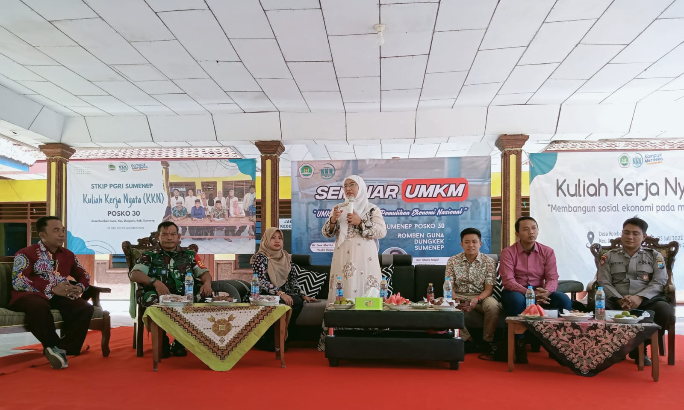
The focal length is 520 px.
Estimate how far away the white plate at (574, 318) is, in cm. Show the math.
Edge pixels: (561, 318), (592, 318)
Actual span ≈ 20.8 cm
Apparent span = 592 - 561 = 31 px
Depth = focal length × actual span / apparent span = 520 × 20.8 / 31 = 348.9 cm
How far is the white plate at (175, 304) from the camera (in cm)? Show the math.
Edge pixels: (159, 304), (188, 303)
Actual span ≈ 20.0 cm
Apparent span = √((188 - 159)² + (304 - 303)²) = 29 px
Depth = focal length × actual span / apparent span = 520 × 20.0 / 29 = 358.6 cm
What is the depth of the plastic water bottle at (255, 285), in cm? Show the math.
Edge pixels: (256, 273), (254, 298)
Actual span ≈ 17.9 cm
Apparent span = √((256 - 254)² + (298 - 273)²) = 25 px
Depth = focal length × actual span / apparent span = 520 × 17.9 / 25 = 372.3 cm
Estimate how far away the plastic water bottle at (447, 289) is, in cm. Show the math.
Edge pixels: (447, 276), (447, 298)
Actual span ≈ 17.1 cm
Apparent span = 298 - 276 = 22 px
Depth = focal length × actual span / apparent span = 520 × 17.1 / 22 = 404.2 cm
